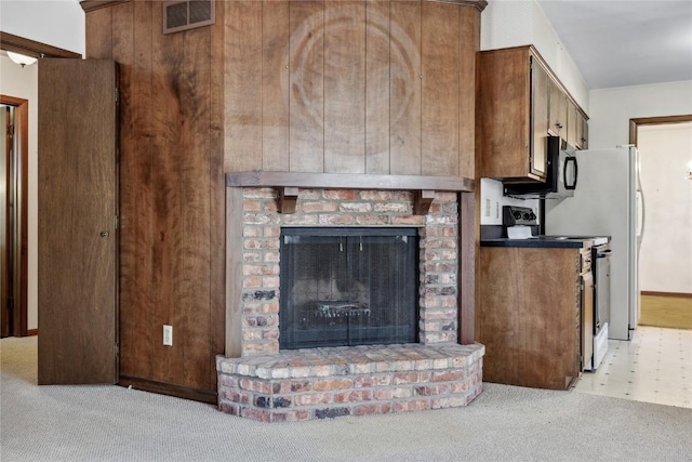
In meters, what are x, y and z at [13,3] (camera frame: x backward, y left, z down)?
(-3.53, 2.01, -1.37)

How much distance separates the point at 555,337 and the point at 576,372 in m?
0.29

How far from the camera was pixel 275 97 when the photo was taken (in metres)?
3.12

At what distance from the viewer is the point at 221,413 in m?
2.98

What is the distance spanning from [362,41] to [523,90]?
1097 millimetres

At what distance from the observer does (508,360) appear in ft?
11.9

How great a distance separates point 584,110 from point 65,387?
5346 mm

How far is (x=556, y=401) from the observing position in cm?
323

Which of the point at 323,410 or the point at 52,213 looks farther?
the point at 52,213

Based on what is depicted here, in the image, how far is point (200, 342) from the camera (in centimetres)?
321

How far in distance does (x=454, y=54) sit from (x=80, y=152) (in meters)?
2.32

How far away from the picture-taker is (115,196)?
3502 mm

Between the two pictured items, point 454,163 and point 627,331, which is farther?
point 627,331

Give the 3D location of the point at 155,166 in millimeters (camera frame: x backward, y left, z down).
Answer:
(-3379, 1106, -376)

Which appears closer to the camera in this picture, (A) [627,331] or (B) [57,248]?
(B) [57,248]

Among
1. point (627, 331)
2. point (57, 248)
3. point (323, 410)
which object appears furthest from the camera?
point (627, 331)

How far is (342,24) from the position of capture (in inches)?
126

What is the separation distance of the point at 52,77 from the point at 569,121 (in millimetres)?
4043

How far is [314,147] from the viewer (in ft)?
10.4

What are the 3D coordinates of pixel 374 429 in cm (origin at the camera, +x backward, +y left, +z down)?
(-277, -14, 94)

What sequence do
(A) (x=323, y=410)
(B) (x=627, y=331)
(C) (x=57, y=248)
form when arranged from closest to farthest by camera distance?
(A) (x=323, y=410)
(C) (x=57, y=248)
(B) (x=627, y=331)

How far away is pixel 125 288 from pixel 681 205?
757cm

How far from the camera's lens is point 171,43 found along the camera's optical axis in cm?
330
